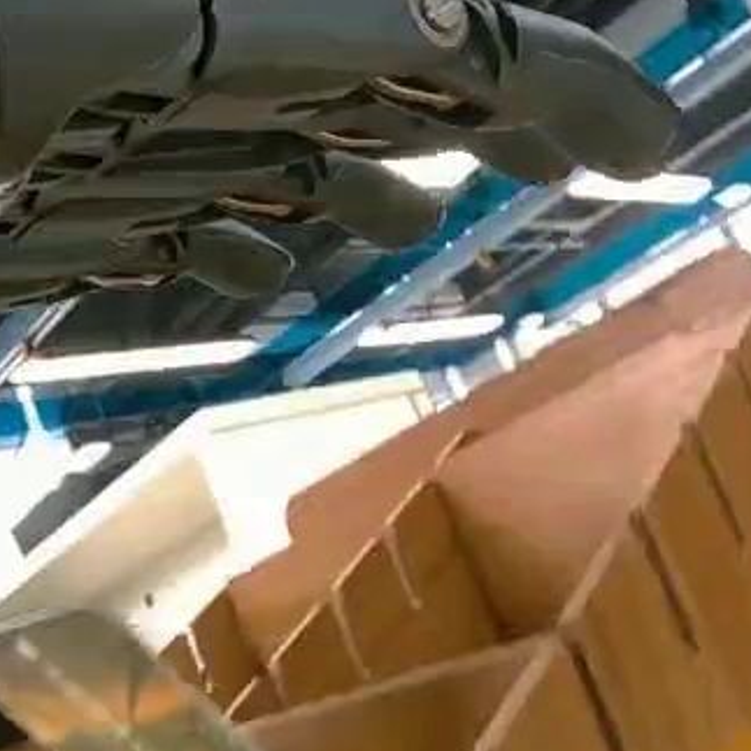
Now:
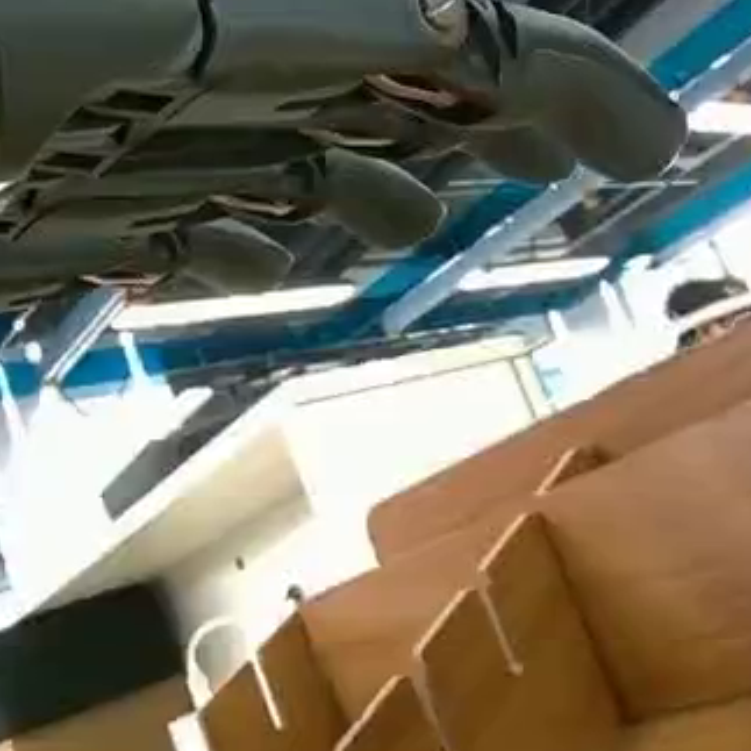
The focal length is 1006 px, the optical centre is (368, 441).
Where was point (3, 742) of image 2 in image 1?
out of view
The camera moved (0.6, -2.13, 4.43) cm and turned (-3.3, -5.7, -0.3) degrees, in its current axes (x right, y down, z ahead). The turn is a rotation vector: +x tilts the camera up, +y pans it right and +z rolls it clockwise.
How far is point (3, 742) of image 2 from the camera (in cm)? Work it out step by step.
Match in image 1: out of view, so can't triangulate
Depth ≈ 107.1 cm
